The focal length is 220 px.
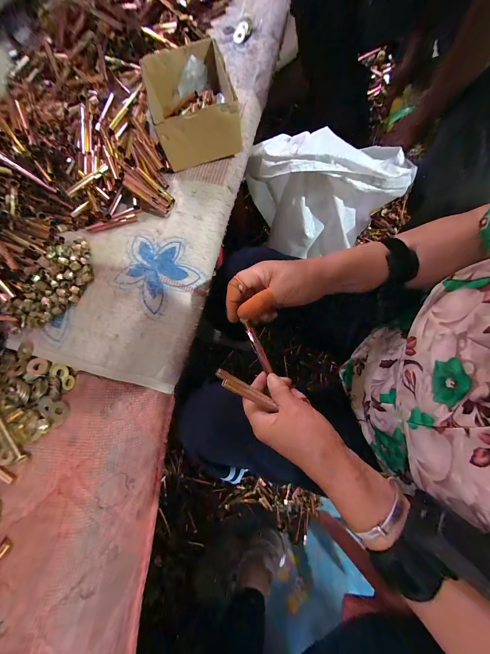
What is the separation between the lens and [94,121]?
1.349ft

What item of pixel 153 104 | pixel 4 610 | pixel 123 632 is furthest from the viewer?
pixel 153 104

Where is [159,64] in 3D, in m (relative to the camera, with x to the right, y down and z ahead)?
(-0.146, -0.447, 0.364)

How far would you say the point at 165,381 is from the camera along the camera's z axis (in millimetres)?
310

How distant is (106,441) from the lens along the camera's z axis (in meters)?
0.278

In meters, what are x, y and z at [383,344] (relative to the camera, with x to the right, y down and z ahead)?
(0.191, 0.023, 0.305)

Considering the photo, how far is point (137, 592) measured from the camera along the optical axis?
318 mm

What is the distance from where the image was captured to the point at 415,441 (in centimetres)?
20.8

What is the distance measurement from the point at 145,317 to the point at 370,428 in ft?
1.106

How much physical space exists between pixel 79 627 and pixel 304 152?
2.255ft

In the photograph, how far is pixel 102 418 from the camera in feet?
0.915

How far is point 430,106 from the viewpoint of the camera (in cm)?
45.7

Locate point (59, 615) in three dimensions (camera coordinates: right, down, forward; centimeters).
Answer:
(-20.2, 31.2, 24.0)

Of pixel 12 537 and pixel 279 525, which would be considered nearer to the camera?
pixel 12 537

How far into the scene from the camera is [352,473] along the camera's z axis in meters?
0.189

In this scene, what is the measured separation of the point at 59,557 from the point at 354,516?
316 millimetres

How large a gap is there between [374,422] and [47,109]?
76.1 centimetres

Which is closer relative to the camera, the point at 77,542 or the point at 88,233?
the point at 77,542

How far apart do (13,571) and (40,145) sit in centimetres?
59.5

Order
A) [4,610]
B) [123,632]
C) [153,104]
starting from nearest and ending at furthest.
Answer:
1. [4,610]
2. [123,632]
3. [153,104]

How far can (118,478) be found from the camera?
28.0cm

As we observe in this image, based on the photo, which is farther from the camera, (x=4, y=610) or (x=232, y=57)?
(x=232, y=57)

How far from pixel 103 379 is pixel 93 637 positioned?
0.294 meters
